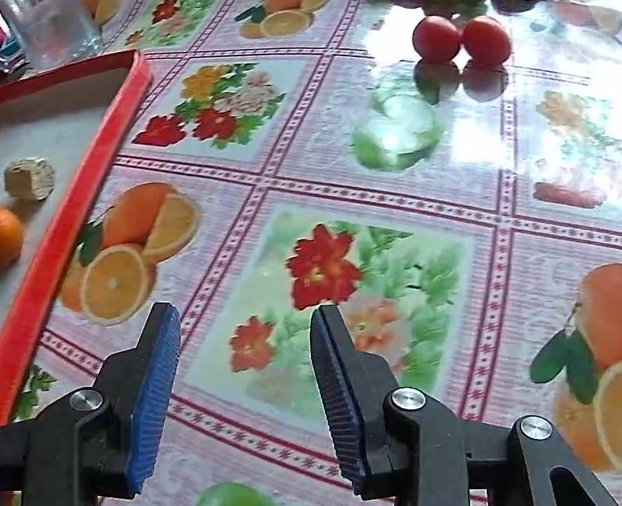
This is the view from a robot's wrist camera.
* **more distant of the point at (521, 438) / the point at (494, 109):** point at (494, 109)
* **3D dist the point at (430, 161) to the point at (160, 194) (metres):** 0.149
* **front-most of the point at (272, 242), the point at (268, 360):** point at (268, 360)
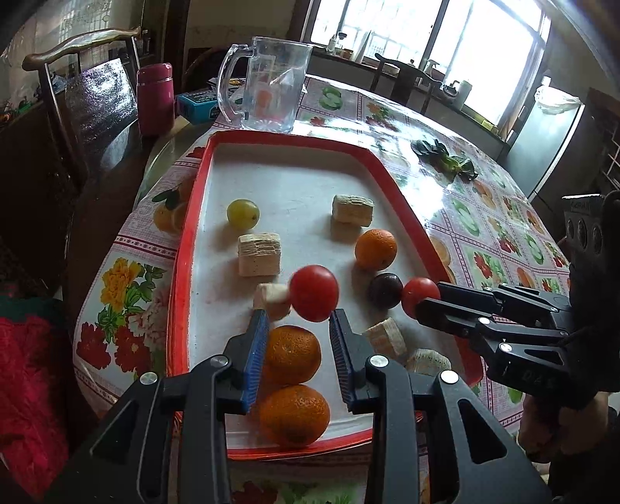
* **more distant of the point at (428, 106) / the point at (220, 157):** point at (428, 106)
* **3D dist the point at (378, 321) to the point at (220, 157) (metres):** 0.235
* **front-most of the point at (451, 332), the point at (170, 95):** point at (451, 332)
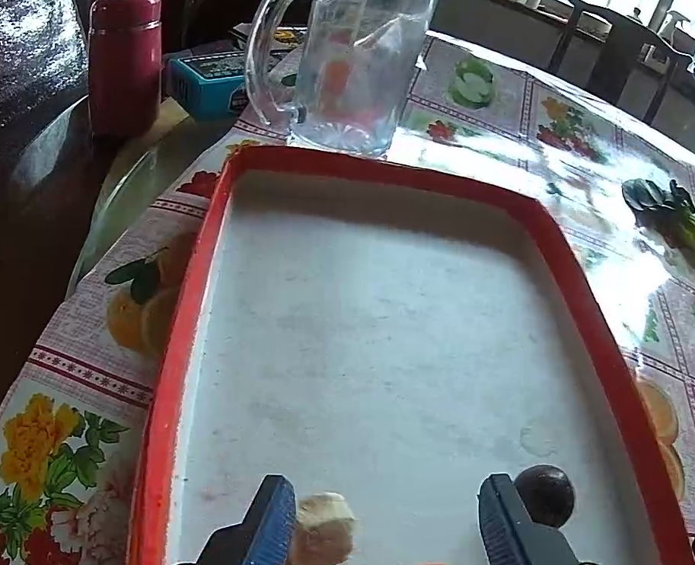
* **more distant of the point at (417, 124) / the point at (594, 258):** point at (417, 124)
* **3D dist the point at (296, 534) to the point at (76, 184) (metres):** 0.325
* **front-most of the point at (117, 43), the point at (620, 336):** point at (620, 336)
